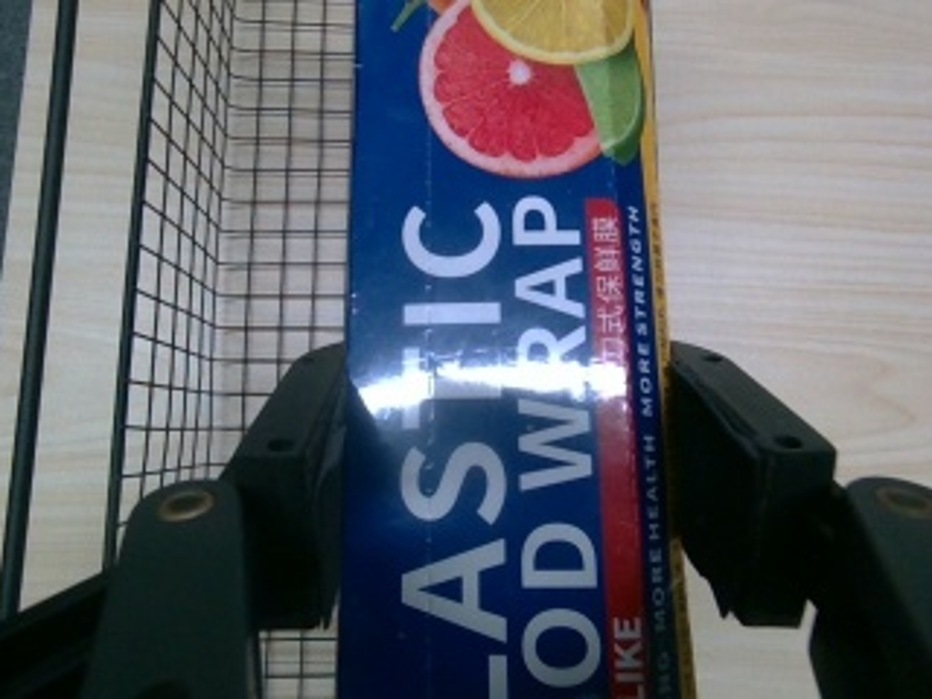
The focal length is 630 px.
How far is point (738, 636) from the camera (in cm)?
24.5
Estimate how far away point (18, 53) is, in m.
0.972
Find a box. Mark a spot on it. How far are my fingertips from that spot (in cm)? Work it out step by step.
Where the fingertips would meet: pixel (499, 391), depth ≈ 11.4 cm
Box: pixel (511, 601), depth ≈ 8.2 cm
Forward = object depth - fingertip depth = 8.2 - 11.4 = -3.2 cm
Right of the fingertips ≈ -0.1 cm
Down from the fingertips ≈ 2.5 cm
Distance = √(forward² + right² + down²) = √((-3.2)² + (-0.1)² + 2.5²) = 4.1 cm
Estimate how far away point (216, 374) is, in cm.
24.8
